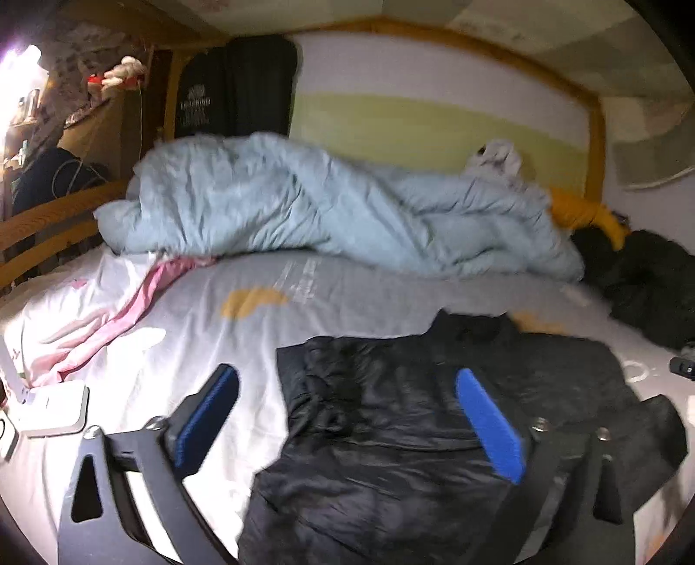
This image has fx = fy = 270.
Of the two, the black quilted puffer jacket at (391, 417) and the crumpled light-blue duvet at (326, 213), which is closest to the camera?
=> The black quilted puffer jacket.
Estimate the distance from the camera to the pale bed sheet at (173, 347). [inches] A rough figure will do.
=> About 13 inches.
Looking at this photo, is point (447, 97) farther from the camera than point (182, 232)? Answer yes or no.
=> Yes.
